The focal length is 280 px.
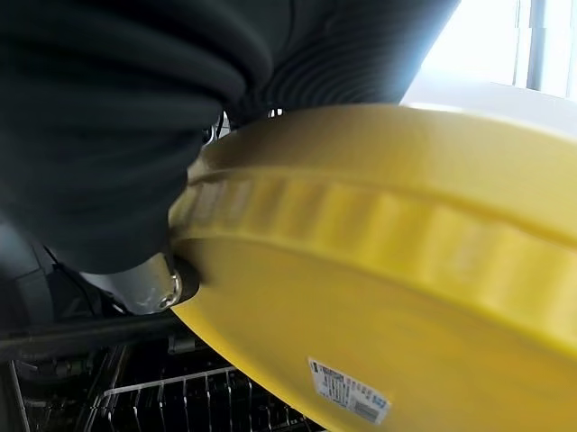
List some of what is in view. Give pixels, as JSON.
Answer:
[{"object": "plate", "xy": [387, 296]}]

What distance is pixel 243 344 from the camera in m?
0.166

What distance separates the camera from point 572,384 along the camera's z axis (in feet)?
0.264

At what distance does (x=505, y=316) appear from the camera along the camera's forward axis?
0.155ft

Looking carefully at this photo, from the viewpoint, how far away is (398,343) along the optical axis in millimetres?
115

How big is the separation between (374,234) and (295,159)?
0.087ft

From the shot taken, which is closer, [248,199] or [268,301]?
[248,199]

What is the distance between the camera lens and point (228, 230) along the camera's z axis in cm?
7.4

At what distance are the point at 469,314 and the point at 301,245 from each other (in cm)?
3.3

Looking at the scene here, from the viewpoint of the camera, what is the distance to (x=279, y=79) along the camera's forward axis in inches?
2.88

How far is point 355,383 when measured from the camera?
144 millimetres

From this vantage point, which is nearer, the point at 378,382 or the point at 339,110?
the point at 339,110

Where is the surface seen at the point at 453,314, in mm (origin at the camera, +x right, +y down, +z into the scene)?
(53, 25, 85)

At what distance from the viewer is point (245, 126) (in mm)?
85

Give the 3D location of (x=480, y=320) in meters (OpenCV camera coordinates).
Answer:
(0.035, 0.016, 0.050)

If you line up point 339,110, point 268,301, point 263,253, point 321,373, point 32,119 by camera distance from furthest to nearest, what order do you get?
point 321,373 > point 268,301 > point 263,253 > point 339,110 > point 32,119

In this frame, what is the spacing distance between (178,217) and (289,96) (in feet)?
0.157

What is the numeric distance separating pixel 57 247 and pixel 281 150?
0.056 metres
